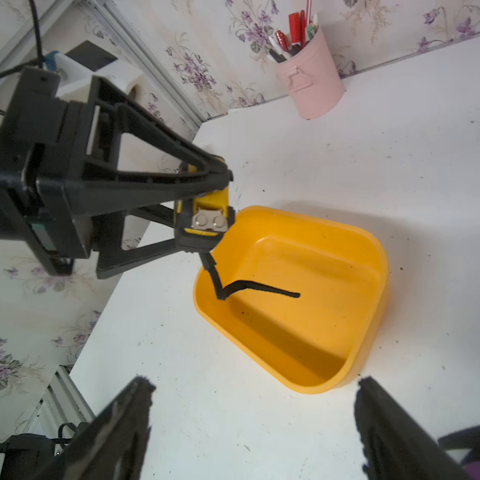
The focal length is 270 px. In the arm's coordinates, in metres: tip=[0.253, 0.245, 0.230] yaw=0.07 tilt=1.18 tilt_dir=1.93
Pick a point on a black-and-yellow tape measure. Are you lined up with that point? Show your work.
Black-and-yellow tape measure: pixel (208, 199)
Where the gripper would land, going straight down: (388, 427)
Offset right in the image ≈ -0.031 m
Offset up in the image ≈ 0.103 m
Image right, in the arm's axes = (cos(yaw), sin(yaw)) = (cos(0.07), sin(0.07)) = (0.998, 0.070)
Image up, in the arm's axes = (-sin(yaw), cos(yaw)) = (-0.070, 0.998)
Move = offset right × image right + offset up × image up = -0.031 × (0.998, 0.070) + 0.103 × (-0.070, 0.998) = (-0.038, 0.101) m
New position = tip + move = (0.253, 0.245) + (-0.038, 0.101) = (0.215, 0.346) m
Length of the move = √((-0.038)² + 0.101²) = 0.108 m
Lined up (within 0.02 m)? 0.108 ≥ 0.02, so no
